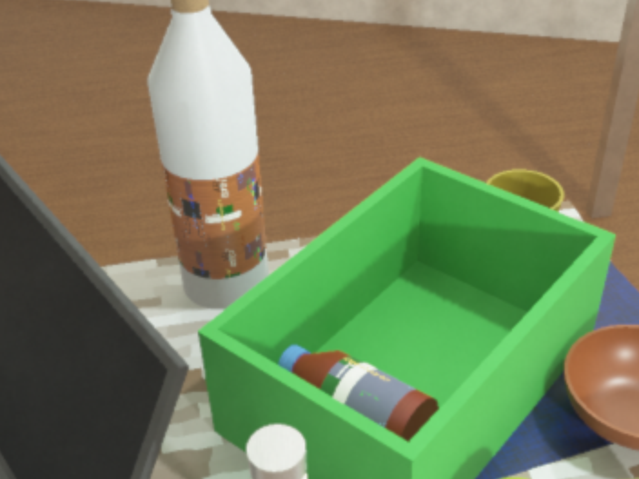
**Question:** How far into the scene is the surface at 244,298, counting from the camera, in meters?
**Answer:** 0.713

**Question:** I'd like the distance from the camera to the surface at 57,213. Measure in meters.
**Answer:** 2.430

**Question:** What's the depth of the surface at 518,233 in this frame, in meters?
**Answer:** 0.817

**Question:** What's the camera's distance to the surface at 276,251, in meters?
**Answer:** 0.950

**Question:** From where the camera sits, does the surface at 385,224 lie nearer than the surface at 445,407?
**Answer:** No.

